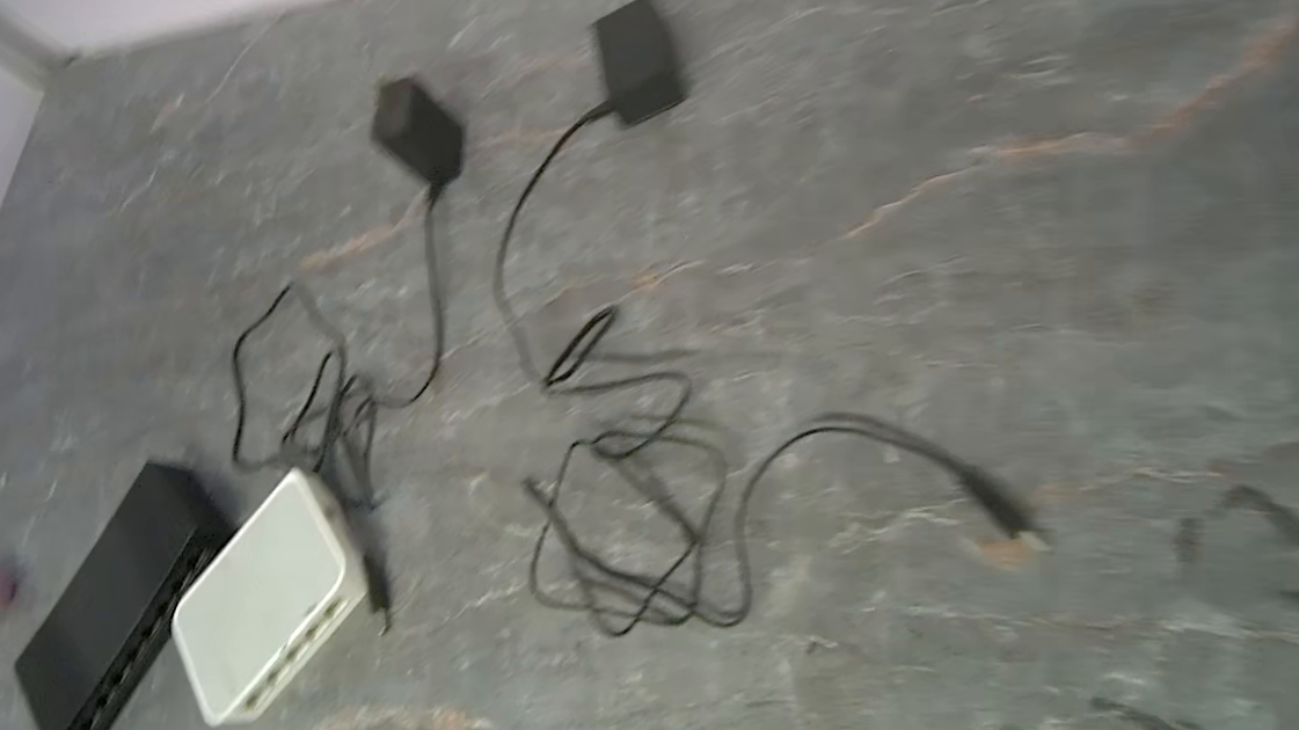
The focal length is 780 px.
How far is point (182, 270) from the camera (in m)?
0.539
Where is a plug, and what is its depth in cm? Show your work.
Location: (641, 72)
Edges: (620, 7), (653, 116)
Size in the image = sqrt((653 - 620)^2 + (116 - 7)^2) = 114 px
Physical size: about 5.5 cm
Depth = focal length * physical size / size in the image = 780 * 5.5 / 114 = 37.6 cm
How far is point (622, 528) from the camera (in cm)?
34.2
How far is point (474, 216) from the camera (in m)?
0.435
